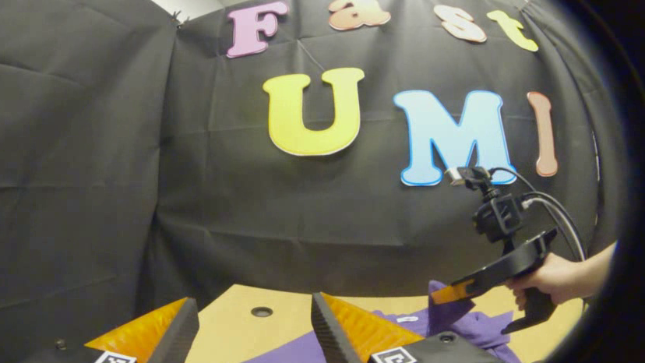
Question: Checking: how far is the spot at (291, 251) from my camera right now?
[a] 46.6 centimetres
[b] 77.7 centimetres
Answer: b

Question: Which one's nearer, the spot at (197, 356) or the spot at (180, 188)?
[a] the spot at (180, 188)
[b] the spot at (197, 356)
Answer: b

Question: How far does the spot at (269, 354) lie from the point of view of this shot?
[a] 11.2 centimetres
[b] 35.7 centimetres
[c] 20.0 centimetres
Answer: b

Question: Quick one: the spot at (380, 209) or the spot at (243, 111), which is farther out from the camera?
[a] the spot at (243, 111)
[b] the spot at (380, 209)
Answer: a

Question: Any idea how far the spot at (197, 356) is from the spot at (380, 209)?
[a] 131.7 centimetres
[b] 64.1 centimetres
[c] 270.4 centimetres
Answer: b

Question: Need depth of the spot at (185, 158) from the camera.
[a] 90.5 centimetres
[b] 51.3 centimetres
Answer: a

Question: Estimate the real-world distance between the spot at (185, 158) and the spot at (291, 251).
[a] 100.2 centimetres
[b] 60.4 centimetres
Answer: b

